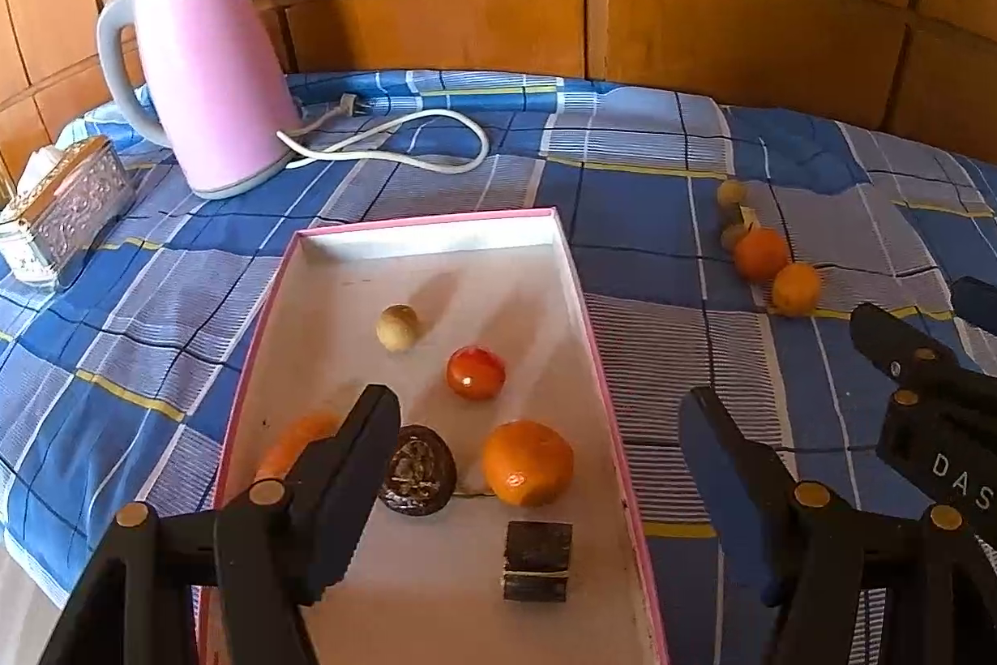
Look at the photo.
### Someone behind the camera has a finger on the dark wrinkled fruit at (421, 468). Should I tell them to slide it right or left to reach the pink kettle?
left

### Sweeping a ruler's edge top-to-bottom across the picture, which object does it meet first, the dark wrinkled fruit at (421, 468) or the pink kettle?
the pink kettle

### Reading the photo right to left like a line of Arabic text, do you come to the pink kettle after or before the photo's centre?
after

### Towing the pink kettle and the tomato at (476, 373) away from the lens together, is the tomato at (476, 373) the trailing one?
yes

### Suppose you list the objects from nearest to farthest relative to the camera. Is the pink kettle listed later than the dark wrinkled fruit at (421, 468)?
yes

